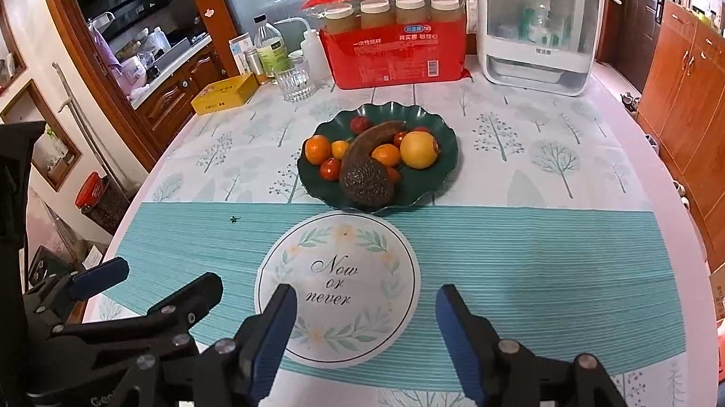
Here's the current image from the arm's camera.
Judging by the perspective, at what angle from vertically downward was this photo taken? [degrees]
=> 40°
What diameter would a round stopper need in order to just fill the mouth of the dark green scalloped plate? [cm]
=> 22.5 centimeters
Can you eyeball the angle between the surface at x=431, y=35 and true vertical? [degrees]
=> 5°
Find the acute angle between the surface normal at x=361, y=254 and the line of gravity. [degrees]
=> 1°
